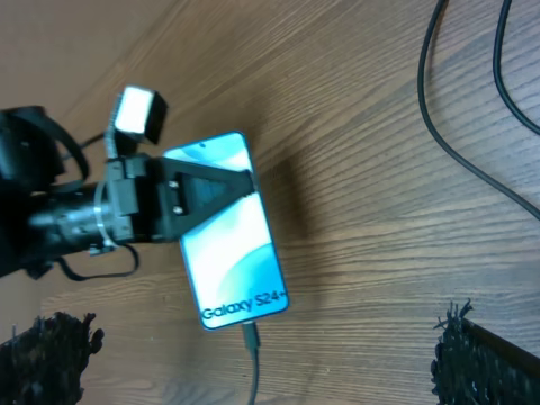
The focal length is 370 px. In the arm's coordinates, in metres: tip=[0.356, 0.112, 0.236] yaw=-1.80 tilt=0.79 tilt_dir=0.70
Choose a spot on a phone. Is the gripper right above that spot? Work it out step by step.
Phone: pixel (228, 246)
Going straight down, the gripper lands at: (464, 247)
Offset right in the image ≈ -0.160 m
Offset up in the image ≈ -0.002 m
Image right, in the arm's axes = (cos(yaw), sin(yaw)) = (cos(-1.80), sin(-1.80)) = (-0.227, -0.974)
Image up, in the arm's axes = (-sin(yaw), cos(yaw)) = (0.974, -0.227)
Move = offset right · image right + offset up · image up = -0.160 · (-0.227, -0.974) + (-0.002) · (0.974, -0.227) = (0.034, 0.156) m
Goal = tip + move = (0.356, 0.112) + (0.034, 0.156) = (0.390, 0.268) m
Length of the move = √(0.034² + 0.156²) = 0.160 m
Lined up (within 0.02 m)? 0.160 ≥ 0.02, so no
